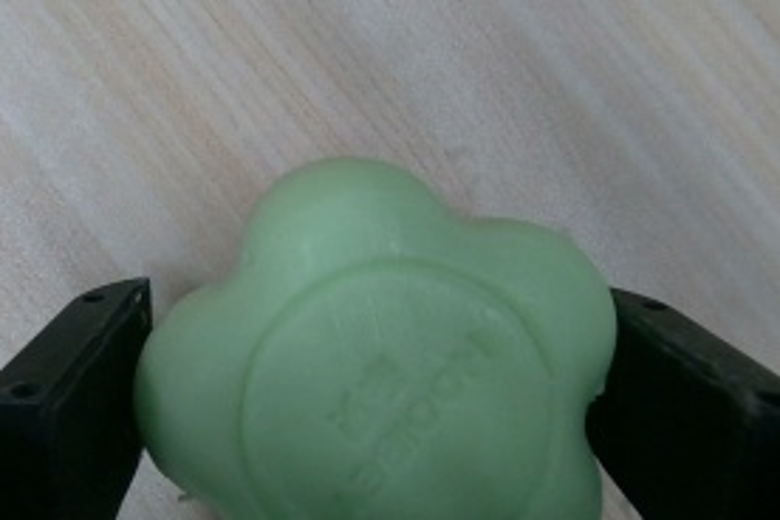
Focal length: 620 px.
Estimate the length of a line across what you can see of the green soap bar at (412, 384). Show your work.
True size ≈ 5.4 cm
Opposite edges: (137, 384), (603, 384)
Size in pixels = 603 - 137 = 466 px
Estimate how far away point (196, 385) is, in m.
0.066
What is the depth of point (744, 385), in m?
0.064
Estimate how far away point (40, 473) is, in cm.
6.3
